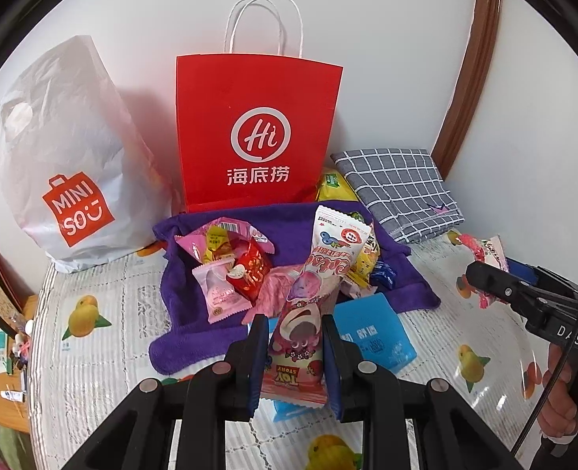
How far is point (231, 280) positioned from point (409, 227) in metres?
0.336

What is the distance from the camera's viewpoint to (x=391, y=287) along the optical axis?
316 millimetres

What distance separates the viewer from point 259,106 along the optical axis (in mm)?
285

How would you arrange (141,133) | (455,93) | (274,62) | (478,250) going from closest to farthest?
(478,250), (274,62), (141,133), (455,93)

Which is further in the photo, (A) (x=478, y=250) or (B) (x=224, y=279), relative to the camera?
(B) (x=224, y=279)

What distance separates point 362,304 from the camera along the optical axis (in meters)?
0.239

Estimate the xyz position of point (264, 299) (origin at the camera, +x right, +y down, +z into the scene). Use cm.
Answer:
(-2.7, 7.0, 25.9)

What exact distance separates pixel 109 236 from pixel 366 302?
1.105 feet

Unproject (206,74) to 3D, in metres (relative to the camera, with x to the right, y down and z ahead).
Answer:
(-0.097, -0.194, 0.233)

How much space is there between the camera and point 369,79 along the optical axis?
0.413 meters

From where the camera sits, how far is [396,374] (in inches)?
9.15

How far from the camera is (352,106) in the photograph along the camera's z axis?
0.446 meters

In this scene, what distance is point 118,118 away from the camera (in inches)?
8.41

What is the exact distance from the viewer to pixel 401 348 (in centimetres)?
20.0

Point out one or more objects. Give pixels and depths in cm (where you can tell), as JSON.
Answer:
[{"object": "white Miniso plastic bag", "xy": [60, 164]}, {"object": "red paper Hi bag", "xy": [257, 128], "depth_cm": 30.5}, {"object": "blue packet", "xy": [375, 337], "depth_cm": 20.7}, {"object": "purple towel", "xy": [202, 341], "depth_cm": 20.9}]

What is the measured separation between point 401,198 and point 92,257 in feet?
1.914

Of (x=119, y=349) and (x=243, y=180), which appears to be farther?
(x=243, y=180)

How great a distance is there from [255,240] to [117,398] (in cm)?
25.1
